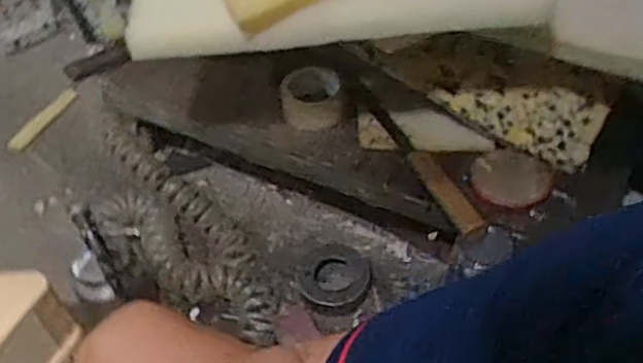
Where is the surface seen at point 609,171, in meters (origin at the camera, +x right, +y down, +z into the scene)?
(0.389, -0.013, 0.916)

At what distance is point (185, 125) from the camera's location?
108.1 centimetres

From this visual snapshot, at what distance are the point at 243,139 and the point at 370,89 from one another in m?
0.21

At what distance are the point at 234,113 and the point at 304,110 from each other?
0.11m

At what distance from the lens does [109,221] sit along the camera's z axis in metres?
1.11

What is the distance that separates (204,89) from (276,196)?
0.27m

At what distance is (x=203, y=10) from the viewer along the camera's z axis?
2.473 ft

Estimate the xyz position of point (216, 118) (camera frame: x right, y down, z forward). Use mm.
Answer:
(-162, -98, 1049)

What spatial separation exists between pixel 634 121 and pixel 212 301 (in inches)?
25.41

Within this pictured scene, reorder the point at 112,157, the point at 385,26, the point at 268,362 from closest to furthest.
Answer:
the point at 268,362 → the point at 385,26 → the point at 112,157

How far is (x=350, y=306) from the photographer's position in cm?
101.7

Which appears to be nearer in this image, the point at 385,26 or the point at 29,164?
the point at 385,26

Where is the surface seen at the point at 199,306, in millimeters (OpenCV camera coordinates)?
(-184, 188, 1020)

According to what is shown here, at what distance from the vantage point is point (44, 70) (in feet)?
4.58

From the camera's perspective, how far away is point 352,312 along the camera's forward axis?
1016mm

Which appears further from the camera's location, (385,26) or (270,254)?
(270,254)

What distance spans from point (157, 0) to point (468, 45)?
1.394 ft

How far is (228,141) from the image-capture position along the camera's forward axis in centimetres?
108.7

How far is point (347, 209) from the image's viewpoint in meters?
1.15

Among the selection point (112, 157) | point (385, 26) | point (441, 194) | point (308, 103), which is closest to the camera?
point (385, 26)

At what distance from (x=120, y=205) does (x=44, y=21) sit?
0.66 metres

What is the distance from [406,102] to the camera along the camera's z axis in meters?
1.03

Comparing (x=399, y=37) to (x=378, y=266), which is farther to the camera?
(x=378, y=266)
